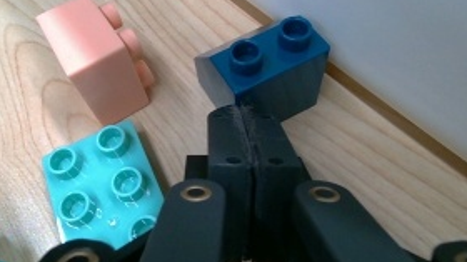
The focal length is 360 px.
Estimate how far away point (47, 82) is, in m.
0.15
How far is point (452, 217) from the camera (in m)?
0.10
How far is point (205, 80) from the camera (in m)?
0.12
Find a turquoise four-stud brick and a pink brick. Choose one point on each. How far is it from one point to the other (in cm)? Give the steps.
Turquoise four-stud brick: pixel (104, 182), depth ≈ 11.0 cm
Pink brick: pixel (94, 57), depth ≈ 10.7 cm
Offset in the image plane ≈ 3.8 cm
Depth offset = 11.0 - 10.7 = 0.3 cm
Distance = √(offset in the image plane² + depth offset²) = √(3.8² + 0.3²) = 3.8 cm
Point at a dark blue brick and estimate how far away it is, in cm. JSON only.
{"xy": [266, 70], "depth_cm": 9.4}
